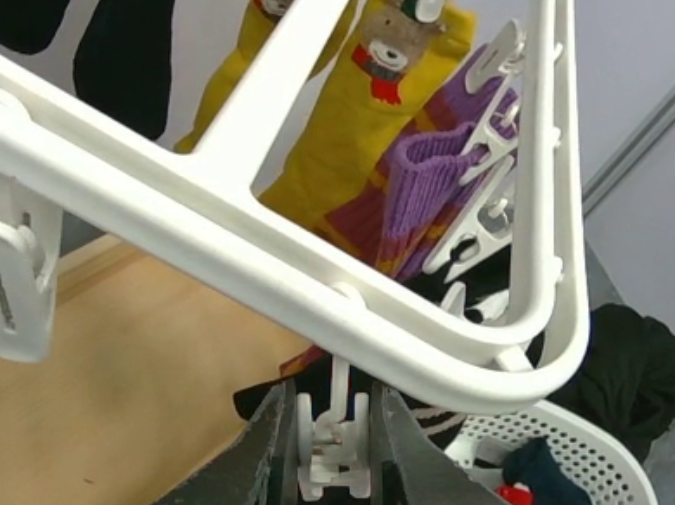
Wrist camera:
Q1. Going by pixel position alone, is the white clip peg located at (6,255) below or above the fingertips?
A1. above

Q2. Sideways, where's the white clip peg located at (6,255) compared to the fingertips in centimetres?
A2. 6.8 left

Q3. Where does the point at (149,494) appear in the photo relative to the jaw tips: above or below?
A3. below

